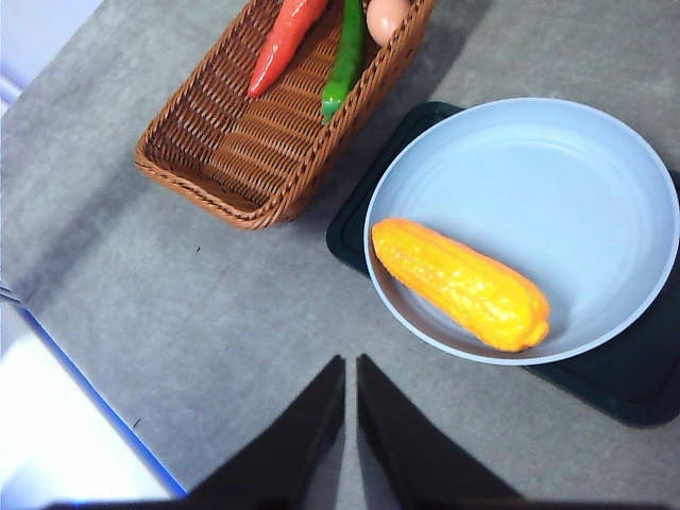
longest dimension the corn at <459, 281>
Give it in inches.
5.2 in
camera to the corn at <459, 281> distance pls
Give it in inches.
11.6 in
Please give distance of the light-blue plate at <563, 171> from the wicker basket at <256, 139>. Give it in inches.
10.9 in
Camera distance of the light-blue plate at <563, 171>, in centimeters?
34.5 cm
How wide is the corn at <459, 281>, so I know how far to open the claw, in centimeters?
4.5 cm
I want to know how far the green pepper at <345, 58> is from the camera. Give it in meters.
0.428 m
